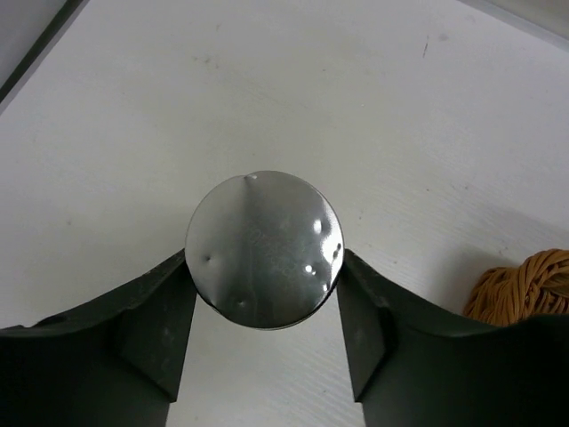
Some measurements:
Q: Give me the width of the silver-lidded jar near (265, 239), please. I need it in meters. Answer in JSON.
A: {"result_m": 0.057}
Q: What depth would a depth sensor at the camera report for the silver-lidded jar near (265, 239)? I need it in meters. Answer in JSON.
A: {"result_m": 0.127}
